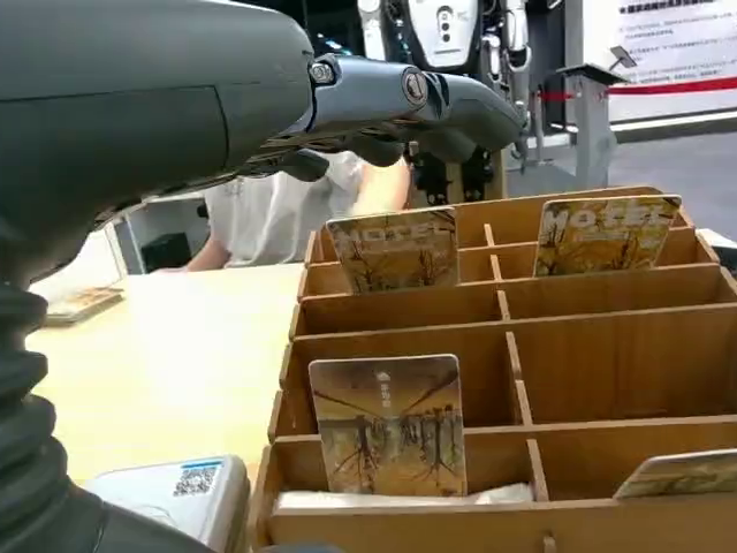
| depth at the surface at [495, 286] (cm) | 21.4 |
| the surface at [705, 326] distance from viewpoint (cm) | 18.6 |
| depth to the surface at [481, 168] (cm) | 220.6 |
| the surface at [476, 371] distance from lens (cm) | 20.5 |
| the surface at [647, 427] depth from viewpoint (cm) | 15.6 |
| distance from the surface at [481, 168] to the surface at [647, 427] (cm) | 215.7 |
| camera-to-surface at [245, 252] distance (cm) | 97.1 |
| sensor-to-surface at [410, 346] distance (cm) | 20.4 |
